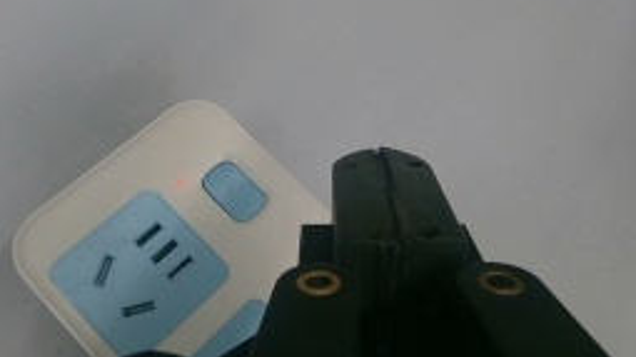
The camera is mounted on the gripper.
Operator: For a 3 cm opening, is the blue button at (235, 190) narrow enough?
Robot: Yes.
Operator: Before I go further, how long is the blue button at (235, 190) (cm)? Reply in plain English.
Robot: Roughly 1.8 cm at its longest.
